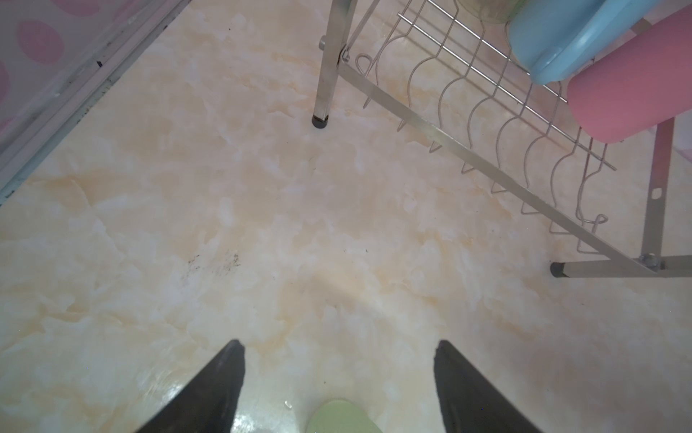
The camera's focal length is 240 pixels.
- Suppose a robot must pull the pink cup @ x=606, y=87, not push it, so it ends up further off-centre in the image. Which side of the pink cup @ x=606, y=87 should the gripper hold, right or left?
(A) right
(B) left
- (A) right
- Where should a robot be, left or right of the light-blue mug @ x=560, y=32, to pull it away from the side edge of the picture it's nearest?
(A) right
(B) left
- (B) left
